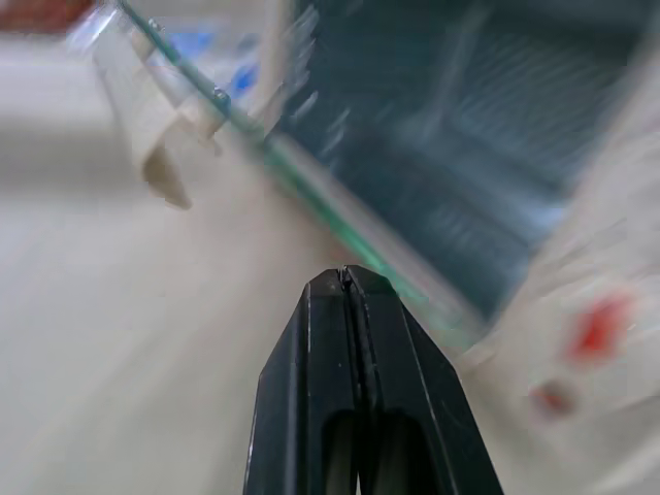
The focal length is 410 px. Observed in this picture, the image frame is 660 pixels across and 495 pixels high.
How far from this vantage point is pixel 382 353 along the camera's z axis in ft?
0.21

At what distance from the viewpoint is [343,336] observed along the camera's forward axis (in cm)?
6.7

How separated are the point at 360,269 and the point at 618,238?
10.3cm

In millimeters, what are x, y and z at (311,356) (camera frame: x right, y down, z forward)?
(-2, 17, 63)

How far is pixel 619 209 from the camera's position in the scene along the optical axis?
0.13 m

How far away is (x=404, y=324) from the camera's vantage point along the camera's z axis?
0.229 feet

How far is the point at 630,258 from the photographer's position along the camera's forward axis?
5.22 inches

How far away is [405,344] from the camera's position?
6.6cm

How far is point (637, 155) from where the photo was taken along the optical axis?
5.00 inches

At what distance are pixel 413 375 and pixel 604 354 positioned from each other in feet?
0.39

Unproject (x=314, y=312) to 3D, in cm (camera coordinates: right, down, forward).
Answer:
(-0.2, 1.1, 7.1)

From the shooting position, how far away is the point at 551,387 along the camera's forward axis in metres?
0.16

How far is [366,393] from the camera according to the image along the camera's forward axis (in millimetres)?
61

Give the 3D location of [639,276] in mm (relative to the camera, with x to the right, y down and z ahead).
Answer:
(103, 10, 131)

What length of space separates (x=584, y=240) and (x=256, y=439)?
0.453 ft

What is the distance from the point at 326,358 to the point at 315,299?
0.58 inches

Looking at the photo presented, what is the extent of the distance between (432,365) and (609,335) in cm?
11.2

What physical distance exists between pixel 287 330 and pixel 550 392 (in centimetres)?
13.7
